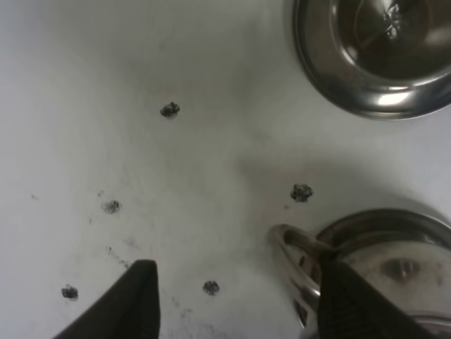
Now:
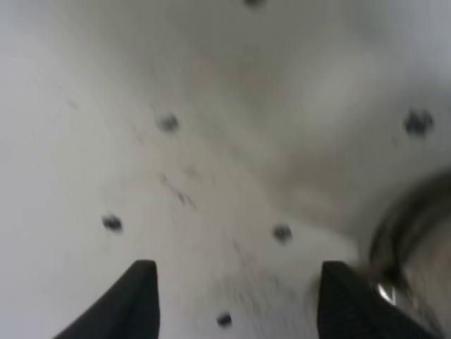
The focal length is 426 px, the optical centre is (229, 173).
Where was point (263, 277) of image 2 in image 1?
[201, 327]
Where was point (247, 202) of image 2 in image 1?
[180, 264]
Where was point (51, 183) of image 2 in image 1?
[16, 262]
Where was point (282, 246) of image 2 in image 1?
[213, 299]
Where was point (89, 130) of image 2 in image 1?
[46, 214]
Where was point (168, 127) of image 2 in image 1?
[111, 209]
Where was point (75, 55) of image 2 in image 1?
[32, 156]
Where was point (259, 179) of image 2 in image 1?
[188, 243]
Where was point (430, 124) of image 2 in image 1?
[310, 193]
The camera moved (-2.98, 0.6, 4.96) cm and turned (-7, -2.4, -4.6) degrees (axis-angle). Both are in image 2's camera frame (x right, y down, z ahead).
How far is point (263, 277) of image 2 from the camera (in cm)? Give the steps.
Match in image 1: (201, 327)
Lens distortion: small
With the camera's turn undone = (201, 327) rotated by (7, 2.4, 4.6) degrees = (210, 268)
Parallax in x = 210 - 263 = -53 px
Pixels from centre = 210 - 229 = -19 px
Depth = (focal length × move right - pixels from centre × move ahead) / parallax = (426 × (-2.98) - (-19) × 4.96) / (-53) = (-1269.48 - (-94.24)) / (-53) = -1175.24 / (-53) = 22.2 cm
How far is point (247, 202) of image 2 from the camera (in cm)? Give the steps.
Match in image 1: (180, 264)
Lens distortion: small
With the camera's turn undone = (180, 264) rotated by (7, 2.4, 4.6) degrees = (194, 207)
Parallax in x = 194 - 247 = -53 px
Pixels from centre = 194 - 229 = -35 px
Depth = (focal length × move right - pixels from centre × move ahead) / parallax = (426 × (-2.98) - (-35) × 4.96) / (-53) = (-1269.48 - (-173.6)) / (-53) = -1095.88 / (-53) = 20.7 cm
